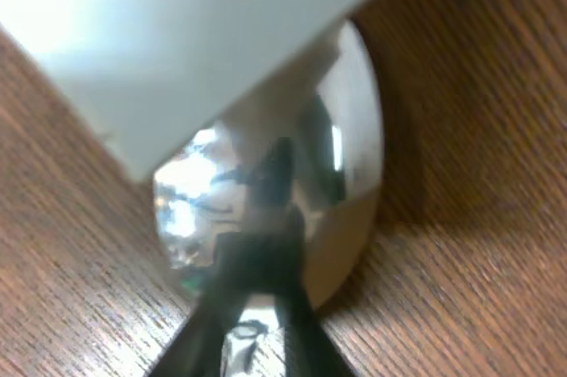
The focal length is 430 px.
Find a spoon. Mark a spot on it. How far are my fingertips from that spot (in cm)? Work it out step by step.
Where the fingertips would meet: pixel (248, 319), depth ≈ 9.5 cm
Spoon: pixel (267, 190), depth ≈ 8.3 cm
Ahead = object depth − fingertip depth = 8.3 − 9.5 = -1.2 cm
Right of the fingertips ≈ 0.4 cm
Down from the fingertips ≈ -2.9 cm
Distance = √(ahead² + right² + down²) = √((-1.2)² + 0.4² + (-2.9)²) = 3.2 cm
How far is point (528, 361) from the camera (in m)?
0.100
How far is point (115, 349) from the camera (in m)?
0.100
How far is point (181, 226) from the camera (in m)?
0.087
